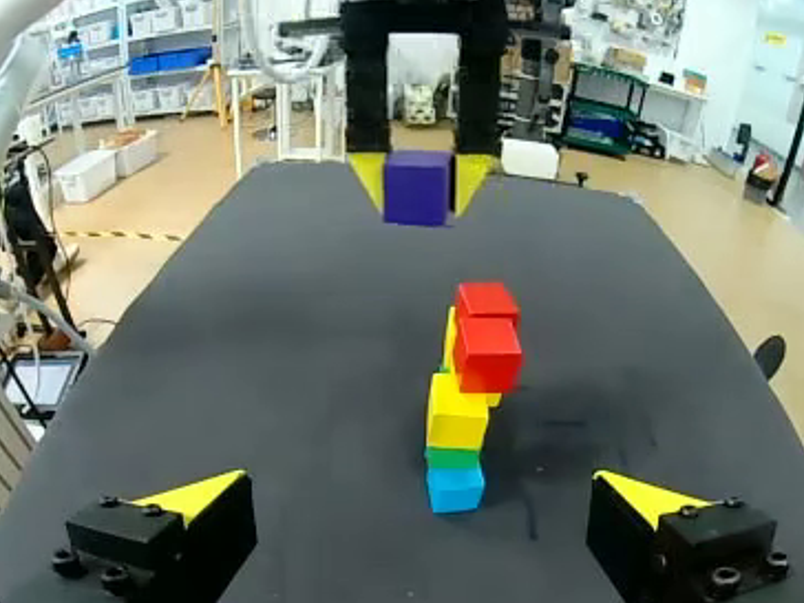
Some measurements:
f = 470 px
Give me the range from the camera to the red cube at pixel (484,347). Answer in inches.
9 in
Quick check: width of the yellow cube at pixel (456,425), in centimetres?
3 cm
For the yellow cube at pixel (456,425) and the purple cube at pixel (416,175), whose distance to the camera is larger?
the yellow cube
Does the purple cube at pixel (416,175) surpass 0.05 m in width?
no
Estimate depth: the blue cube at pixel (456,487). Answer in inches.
11 in
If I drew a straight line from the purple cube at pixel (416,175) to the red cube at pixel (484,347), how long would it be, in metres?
0.09 m
